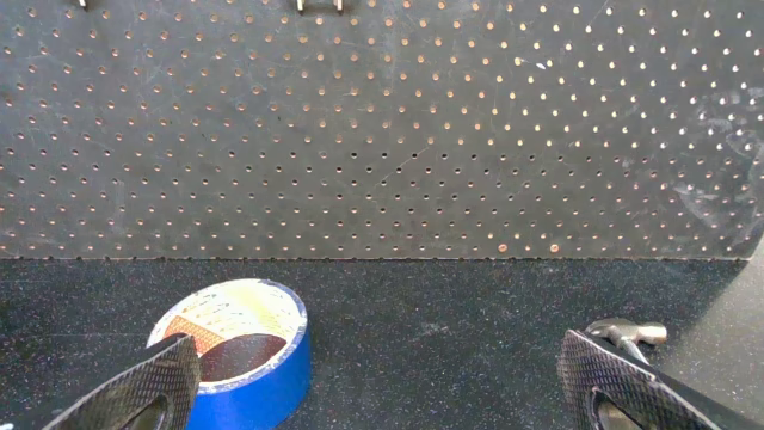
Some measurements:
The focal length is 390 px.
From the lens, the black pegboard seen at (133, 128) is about 32 centimeters away.
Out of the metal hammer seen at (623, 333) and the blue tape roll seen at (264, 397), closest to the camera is the blue tape roll.
